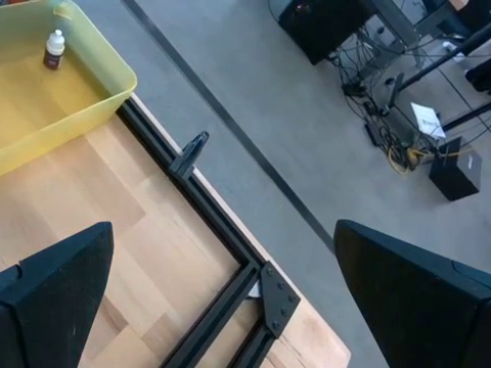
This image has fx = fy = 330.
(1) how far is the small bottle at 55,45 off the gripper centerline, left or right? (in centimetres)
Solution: Just about 16.3cm to the left.
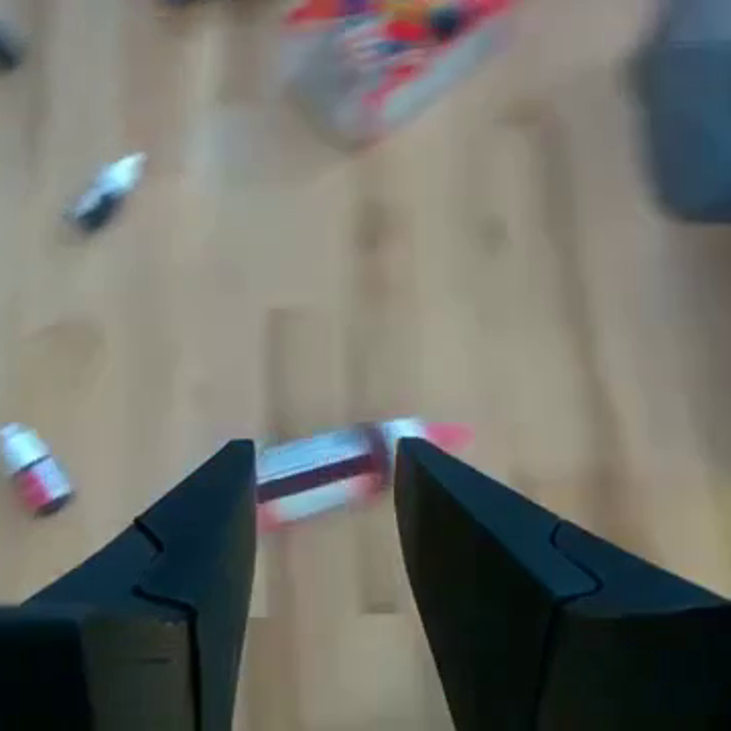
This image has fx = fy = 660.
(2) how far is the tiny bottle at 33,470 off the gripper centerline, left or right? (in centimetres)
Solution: Just about 12.5cm to the left.
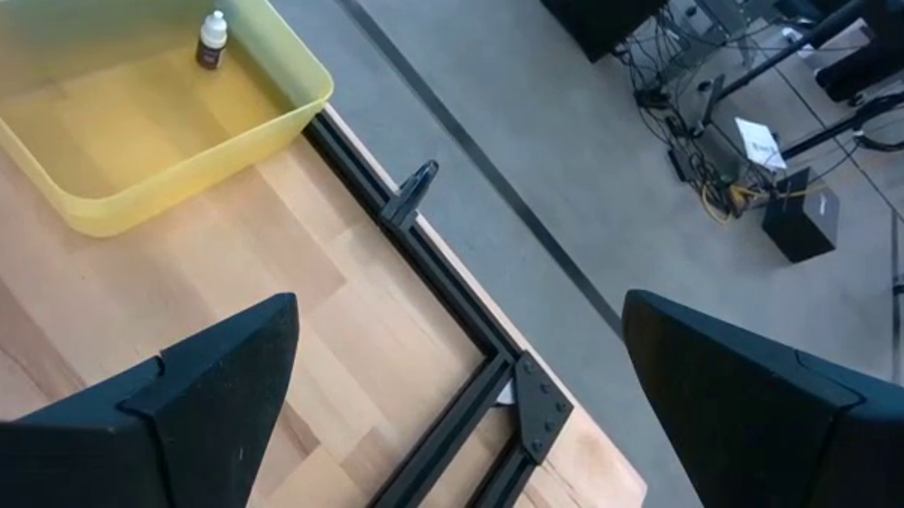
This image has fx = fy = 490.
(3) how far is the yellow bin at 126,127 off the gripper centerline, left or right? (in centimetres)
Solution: Just about 21.2cm to the left.
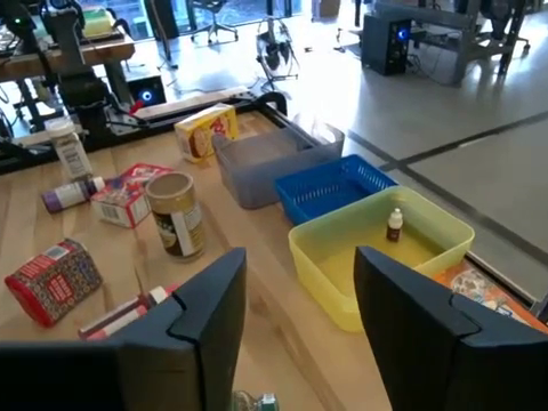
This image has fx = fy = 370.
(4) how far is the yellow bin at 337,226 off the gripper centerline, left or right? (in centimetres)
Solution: Just about 7.0cm to the right.
